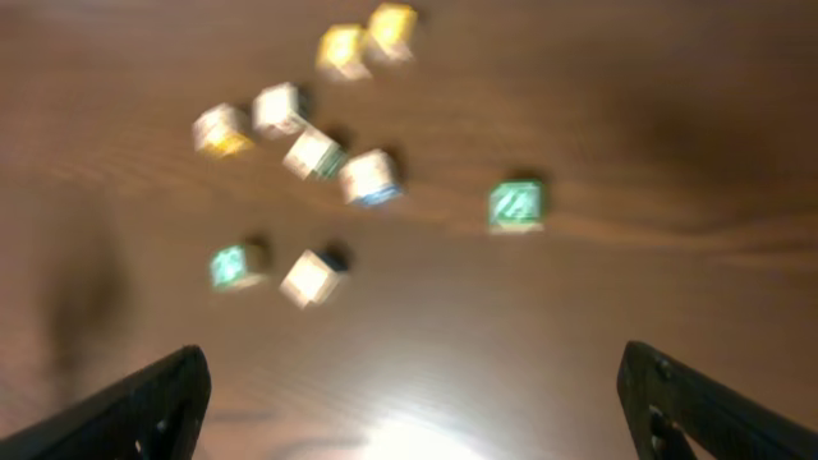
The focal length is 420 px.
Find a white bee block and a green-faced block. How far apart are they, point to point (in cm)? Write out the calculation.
White bee block: at (371, 185), depth ≈ 32.8 cm
Green-faced block: at (515, 202), depth ≈ 29.2 cm
Difference across the image ≈ 10.5 cm
Depth difference = 32.8 - 29.2 = 3.6 cm
Total distance = √(difference across the image² + depth difference²) = √(10.5² + 3.6²) = 11.1 cm
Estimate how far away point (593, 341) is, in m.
0.29
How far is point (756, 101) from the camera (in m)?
0.28
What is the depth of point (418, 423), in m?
0.32
